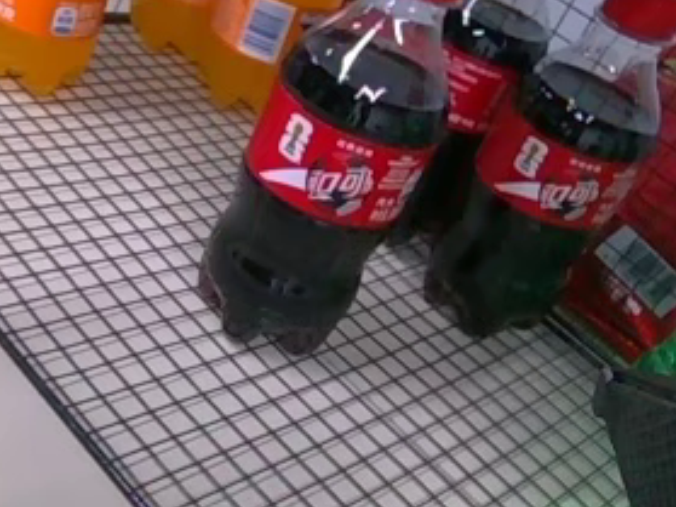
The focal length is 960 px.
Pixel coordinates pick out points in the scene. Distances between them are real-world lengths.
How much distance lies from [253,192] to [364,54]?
0.201 feet

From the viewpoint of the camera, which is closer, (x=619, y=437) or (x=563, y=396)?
(x=619, y=437)

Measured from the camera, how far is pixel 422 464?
1.221 feet

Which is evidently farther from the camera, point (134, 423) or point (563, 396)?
point (563, 396)

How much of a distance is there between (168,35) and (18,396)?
0.958ft

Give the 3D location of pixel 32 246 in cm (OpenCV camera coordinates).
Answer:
(-12.0, -0.3, 36.9)

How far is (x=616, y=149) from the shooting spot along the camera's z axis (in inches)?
15.90

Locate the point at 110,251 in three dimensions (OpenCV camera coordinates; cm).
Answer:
(-9.3, -0.1, 39.0)

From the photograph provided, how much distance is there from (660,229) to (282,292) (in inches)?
8.24

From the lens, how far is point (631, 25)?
0.393 meters

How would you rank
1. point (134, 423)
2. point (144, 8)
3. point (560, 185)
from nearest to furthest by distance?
point (134, 423) → point (560, 185) → point (144, 8)

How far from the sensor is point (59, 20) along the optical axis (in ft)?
1.427

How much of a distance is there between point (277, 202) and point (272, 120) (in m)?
0.029

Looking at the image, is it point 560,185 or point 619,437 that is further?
point 560,185

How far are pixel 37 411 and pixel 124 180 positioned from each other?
6.23 inches

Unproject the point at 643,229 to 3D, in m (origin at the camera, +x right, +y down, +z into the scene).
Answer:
(0.142, -0.010, 0.483)

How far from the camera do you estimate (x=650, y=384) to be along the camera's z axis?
101 mm

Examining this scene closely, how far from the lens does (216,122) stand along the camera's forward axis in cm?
51.7

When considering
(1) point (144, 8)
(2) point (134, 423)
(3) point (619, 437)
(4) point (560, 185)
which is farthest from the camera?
(1) point (144, 8)

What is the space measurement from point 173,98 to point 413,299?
0.171 meters

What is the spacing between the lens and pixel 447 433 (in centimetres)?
39.7

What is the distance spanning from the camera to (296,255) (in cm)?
35.4

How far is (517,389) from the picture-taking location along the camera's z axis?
1.457 ft
